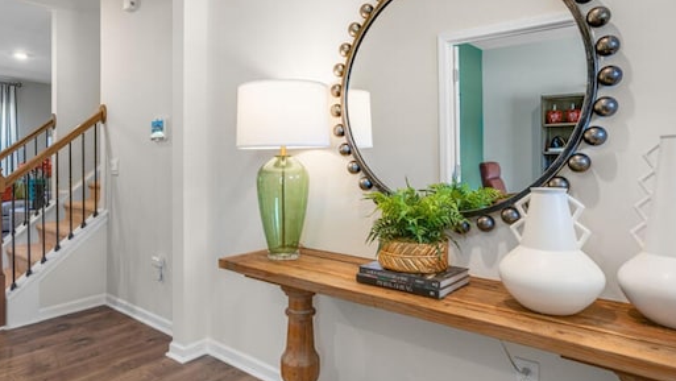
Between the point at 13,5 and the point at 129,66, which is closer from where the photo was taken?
the point at 129,66

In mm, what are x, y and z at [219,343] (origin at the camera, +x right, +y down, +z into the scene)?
(-657, 843, 2490)

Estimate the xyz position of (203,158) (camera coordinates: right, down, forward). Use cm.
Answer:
(-75, -18, 248)

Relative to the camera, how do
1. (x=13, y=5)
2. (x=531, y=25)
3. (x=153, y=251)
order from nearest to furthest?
(x=531, y=25), (x=153, y=251), (x=13, y=5)

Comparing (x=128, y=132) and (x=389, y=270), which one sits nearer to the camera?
(x=389, y=270)

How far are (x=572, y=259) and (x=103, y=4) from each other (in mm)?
3668

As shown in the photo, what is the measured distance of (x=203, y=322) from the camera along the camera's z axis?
2.53 m

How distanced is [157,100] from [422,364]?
228 cm

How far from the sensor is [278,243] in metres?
1.89

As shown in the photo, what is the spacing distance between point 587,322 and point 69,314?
322cm

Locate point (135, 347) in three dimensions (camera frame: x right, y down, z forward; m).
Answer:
(-1.18, 0.91, 2.60)

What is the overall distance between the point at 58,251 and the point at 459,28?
303 cm

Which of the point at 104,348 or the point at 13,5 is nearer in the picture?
the point at 104,348

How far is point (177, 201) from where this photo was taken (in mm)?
2437

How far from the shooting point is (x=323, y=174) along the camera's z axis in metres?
2.01

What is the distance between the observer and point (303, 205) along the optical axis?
1.93m

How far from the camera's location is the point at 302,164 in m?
2.06

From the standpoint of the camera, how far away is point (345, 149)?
6.21ft

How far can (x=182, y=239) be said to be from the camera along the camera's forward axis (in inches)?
95.5

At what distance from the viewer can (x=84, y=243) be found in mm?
3266

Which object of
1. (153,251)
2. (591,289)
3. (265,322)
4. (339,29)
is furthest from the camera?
(153,251)

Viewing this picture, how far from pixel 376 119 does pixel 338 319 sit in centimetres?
88

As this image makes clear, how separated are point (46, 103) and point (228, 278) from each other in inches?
310
